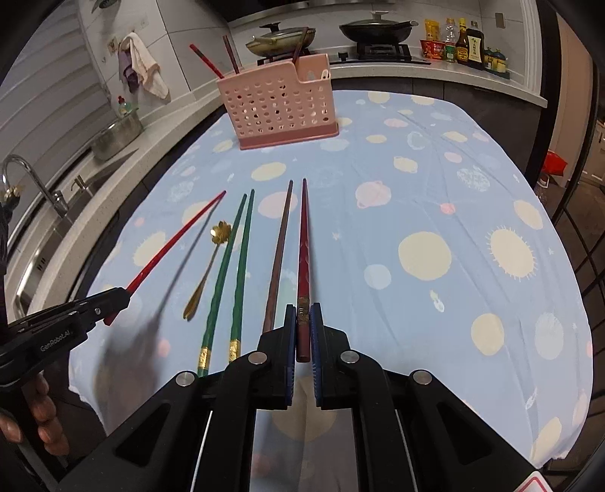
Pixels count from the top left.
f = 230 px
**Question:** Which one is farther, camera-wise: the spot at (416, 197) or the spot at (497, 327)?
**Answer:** the spot at (416, 197)

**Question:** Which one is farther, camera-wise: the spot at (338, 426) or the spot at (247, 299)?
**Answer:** the spot at (247, 299)

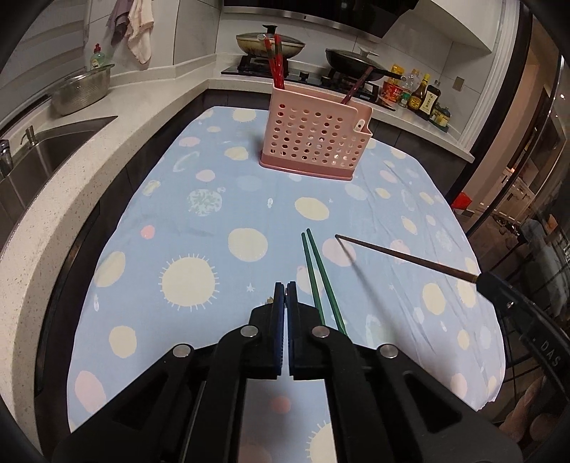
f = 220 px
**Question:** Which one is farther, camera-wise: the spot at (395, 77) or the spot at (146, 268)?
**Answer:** the spot at (395, 77)

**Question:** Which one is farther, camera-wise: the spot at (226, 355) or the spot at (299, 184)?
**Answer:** the spot at (299, 184)

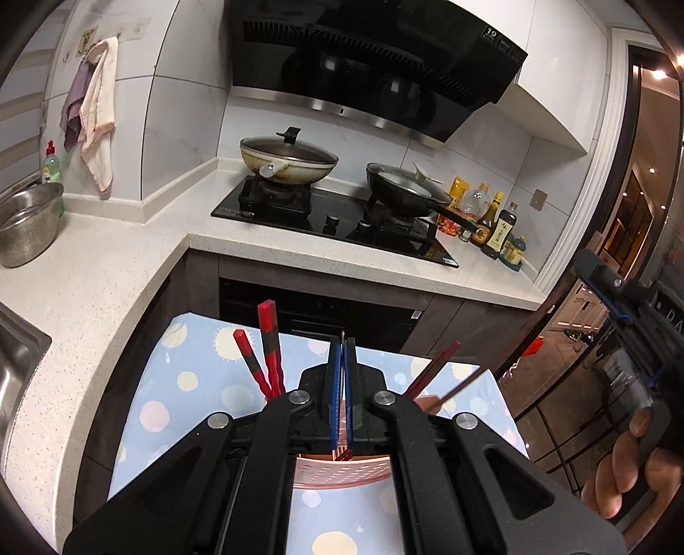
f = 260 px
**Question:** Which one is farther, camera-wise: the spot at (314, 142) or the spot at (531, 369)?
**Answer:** the spot at (531, 369)

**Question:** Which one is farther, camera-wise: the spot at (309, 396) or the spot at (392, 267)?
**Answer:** the spot at (392, 267)

